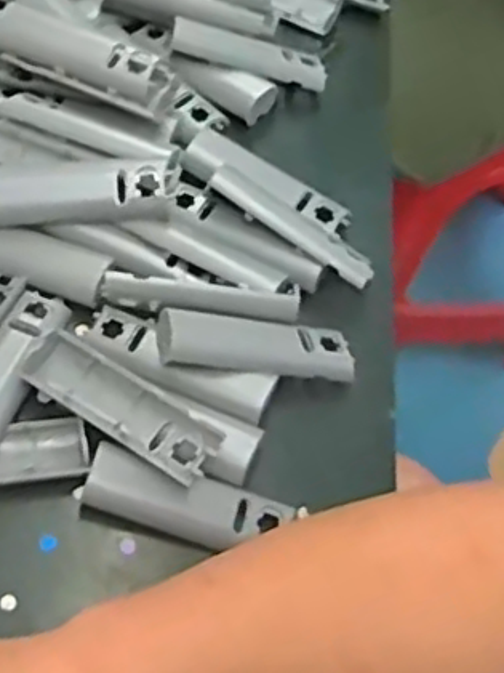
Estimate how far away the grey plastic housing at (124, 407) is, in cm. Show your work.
Edges: (27, 356), (202, 472)
Real size ≈ 10.4 cm
Size in the image = √((202 - 27)² + (472 - 356)²) = 210 px
Focal length ≈ 900 px
Distance = focal length · real size / size in the image = 900 · 10.4 / 210 = 44.6 cm
